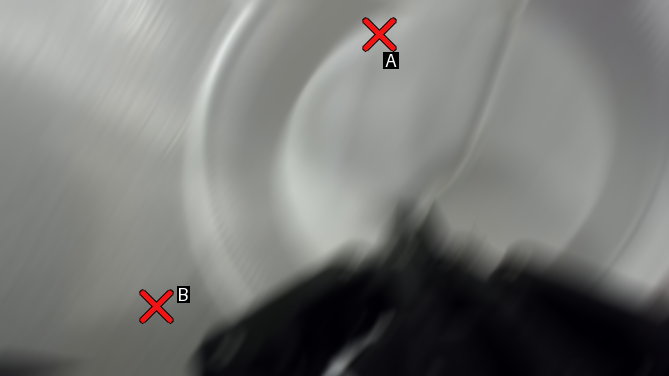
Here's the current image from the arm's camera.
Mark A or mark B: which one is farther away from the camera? mark B
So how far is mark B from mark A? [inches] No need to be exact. roughly 7 inches
